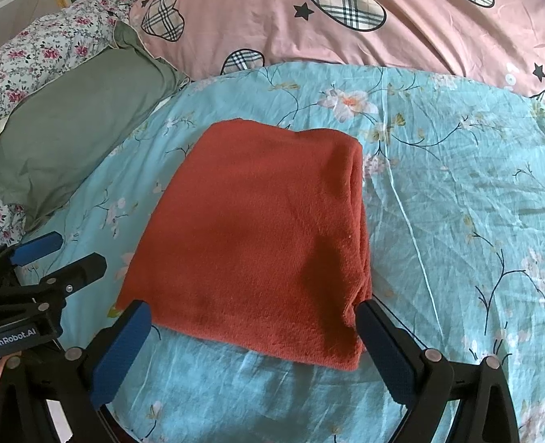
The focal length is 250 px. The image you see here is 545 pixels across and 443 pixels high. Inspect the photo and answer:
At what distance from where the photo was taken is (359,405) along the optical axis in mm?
129

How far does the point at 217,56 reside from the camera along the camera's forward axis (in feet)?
1.79

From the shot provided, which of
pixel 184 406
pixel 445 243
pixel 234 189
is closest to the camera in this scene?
pixel 184 406

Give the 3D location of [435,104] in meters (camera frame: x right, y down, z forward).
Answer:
(0.287, -0.204, 0.333)

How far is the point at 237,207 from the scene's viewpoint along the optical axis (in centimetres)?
24.8

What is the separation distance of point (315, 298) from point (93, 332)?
249 millimetres

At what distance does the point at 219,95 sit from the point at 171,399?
1.846 feet

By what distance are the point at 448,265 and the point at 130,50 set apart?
87.8cm

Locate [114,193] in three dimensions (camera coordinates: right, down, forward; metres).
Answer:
(-0.285, -0.054, 0.390)

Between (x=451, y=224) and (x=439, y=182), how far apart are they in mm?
70

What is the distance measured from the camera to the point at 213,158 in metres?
0.31

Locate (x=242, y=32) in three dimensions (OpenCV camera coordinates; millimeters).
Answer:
(-61, -453, 472)

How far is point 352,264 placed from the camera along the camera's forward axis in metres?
0.18

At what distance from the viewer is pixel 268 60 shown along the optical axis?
0.52 metres

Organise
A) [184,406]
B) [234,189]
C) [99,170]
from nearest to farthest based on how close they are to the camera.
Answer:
[184,406]
[234,189]
[99,170]

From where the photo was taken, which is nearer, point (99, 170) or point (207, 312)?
point (207, 312)

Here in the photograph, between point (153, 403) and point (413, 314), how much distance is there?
0.23m

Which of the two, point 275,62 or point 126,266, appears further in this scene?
point 275,62

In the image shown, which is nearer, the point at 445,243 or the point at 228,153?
the point at 445,243

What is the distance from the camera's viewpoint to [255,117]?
0.42 metres

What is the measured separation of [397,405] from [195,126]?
0.52m

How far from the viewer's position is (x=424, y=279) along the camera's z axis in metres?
0.18

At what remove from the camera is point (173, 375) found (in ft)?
0.58
